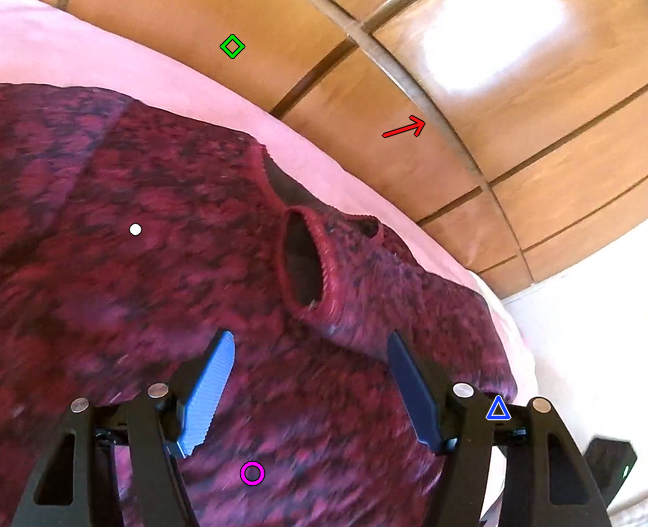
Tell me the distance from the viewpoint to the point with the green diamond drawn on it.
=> 25.8 centimeters
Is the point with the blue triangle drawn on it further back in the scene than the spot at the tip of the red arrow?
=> No
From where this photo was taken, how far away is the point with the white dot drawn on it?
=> 11.9 centimeters
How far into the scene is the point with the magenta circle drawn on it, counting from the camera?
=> 10.5 centimeters
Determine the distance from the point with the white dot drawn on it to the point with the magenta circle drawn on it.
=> 12.9 centimeters
